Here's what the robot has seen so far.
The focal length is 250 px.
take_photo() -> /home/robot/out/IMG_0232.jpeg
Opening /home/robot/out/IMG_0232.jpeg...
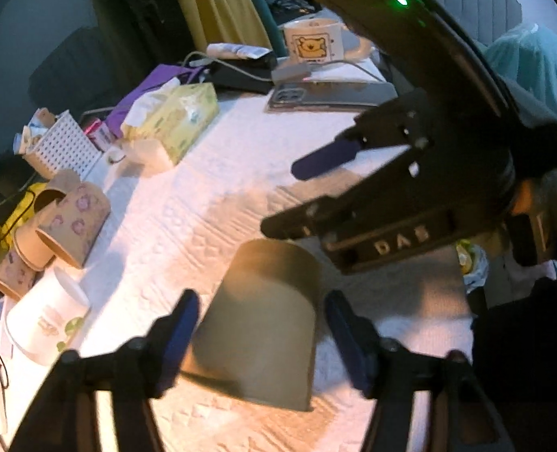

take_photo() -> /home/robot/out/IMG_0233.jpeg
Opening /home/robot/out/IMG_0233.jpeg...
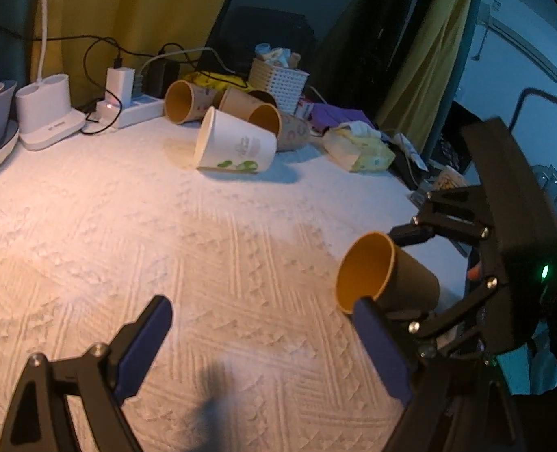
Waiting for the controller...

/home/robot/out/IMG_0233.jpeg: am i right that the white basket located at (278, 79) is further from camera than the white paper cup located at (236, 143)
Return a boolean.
True
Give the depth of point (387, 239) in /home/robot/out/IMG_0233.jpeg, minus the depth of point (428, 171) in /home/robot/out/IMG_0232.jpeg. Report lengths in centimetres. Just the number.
10.9
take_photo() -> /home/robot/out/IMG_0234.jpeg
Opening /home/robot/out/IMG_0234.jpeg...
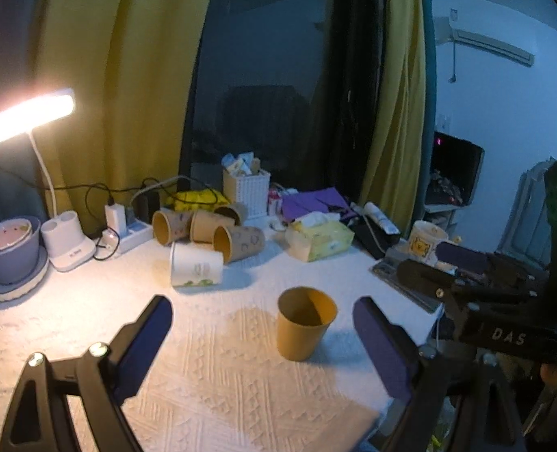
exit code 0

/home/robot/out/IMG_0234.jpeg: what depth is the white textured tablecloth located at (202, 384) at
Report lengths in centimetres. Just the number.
22.9
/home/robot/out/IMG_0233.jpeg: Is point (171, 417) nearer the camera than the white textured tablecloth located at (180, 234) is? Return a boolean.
True
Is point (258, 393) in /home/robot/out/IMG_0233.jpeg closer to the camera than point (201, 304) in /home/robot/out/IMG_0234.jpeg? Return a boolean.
True
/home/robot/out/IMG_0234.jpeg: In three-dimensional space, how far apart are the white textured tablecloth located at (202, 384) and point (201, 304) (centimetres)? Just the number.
14.0
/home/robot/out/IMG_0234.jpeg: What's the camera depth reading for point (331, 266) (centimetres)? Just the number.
48.7
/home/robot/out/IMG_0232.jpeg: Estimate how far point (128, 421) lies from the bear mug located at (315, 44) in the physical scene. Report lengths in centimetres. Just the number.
43.5
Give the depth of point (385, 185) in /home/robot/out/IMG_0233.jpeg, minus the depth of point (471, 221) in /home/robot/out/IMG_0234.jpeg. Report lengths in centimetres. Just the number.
-107.6
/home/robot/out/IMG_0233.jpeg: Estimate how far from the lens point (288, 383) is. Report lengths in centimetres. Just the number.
13.5
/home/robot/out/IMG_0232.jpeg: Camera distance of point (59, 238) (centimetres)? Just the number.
17.0
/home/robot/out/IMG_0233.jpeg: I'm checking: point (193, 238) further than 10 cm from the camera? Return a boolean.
True
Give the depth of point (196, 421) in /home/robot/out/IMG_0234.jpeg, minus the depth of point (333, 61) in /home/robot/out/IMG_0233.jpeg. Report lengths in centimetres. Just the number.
-81.7
